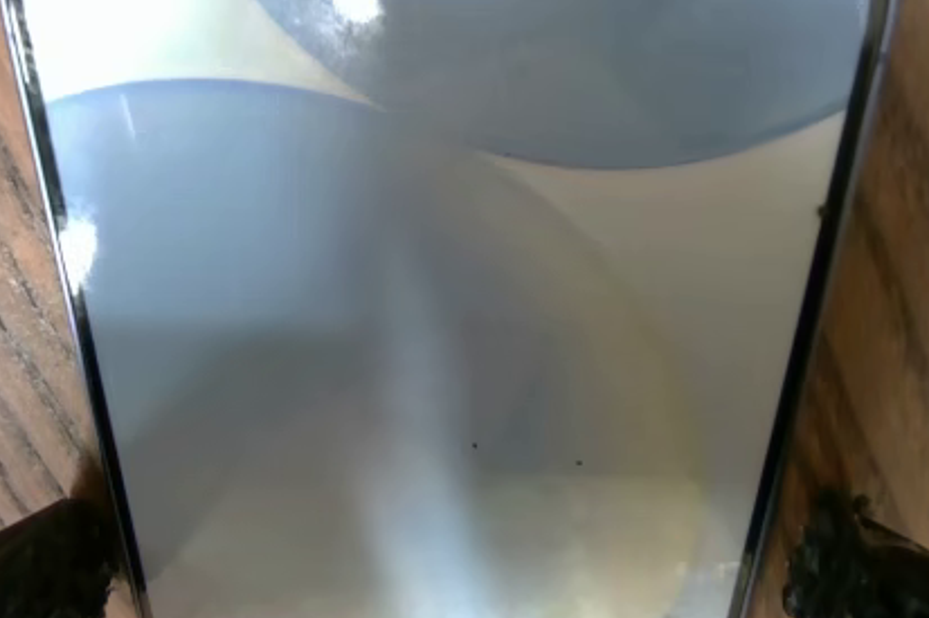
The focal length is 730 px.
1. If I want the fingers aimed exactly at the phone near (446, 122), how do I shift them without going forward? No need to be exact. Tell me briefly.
Go 0 centimeters left and 5 centimeters up.
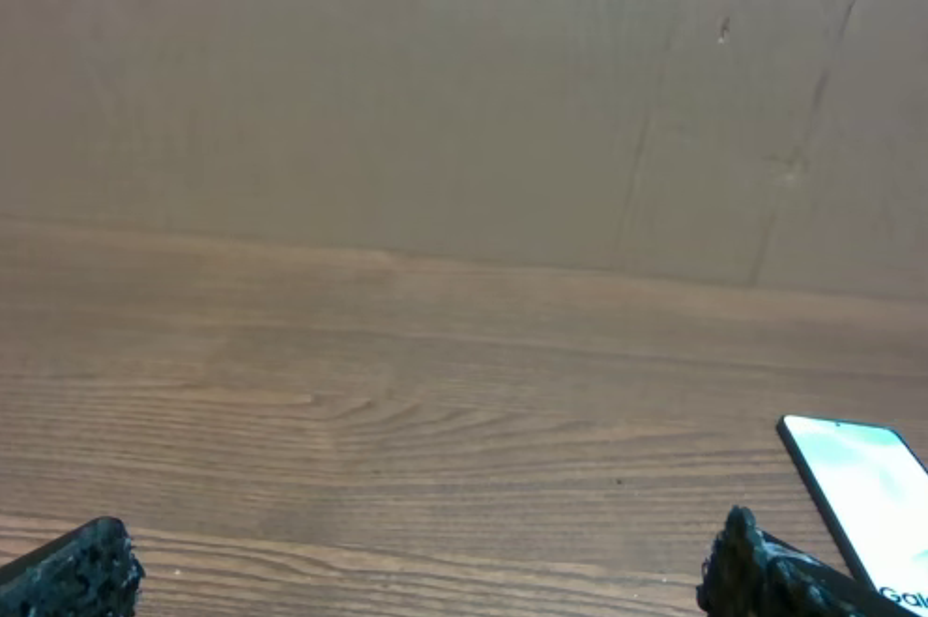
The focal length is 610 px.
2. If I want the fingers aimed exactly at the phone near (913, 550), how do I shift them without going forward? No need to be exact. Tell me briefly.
Go 25 centimeters right and 17 centimeters down.
